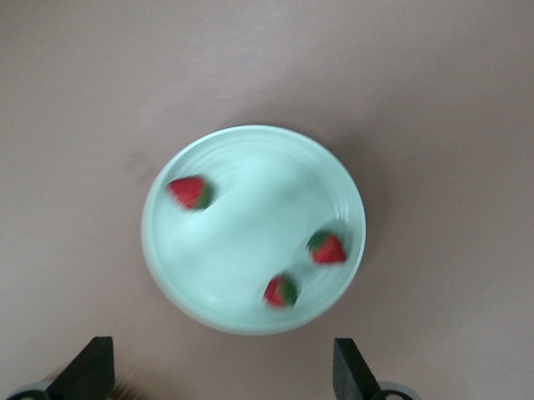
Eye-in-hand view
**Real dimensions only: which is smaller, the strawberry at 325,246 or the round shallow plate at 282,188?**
strawberry

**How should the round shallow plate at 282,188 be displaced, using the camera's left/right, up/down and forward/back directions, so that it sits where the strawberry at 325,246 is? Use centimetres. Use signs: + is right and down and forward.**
3.9, 5.2, -0.7

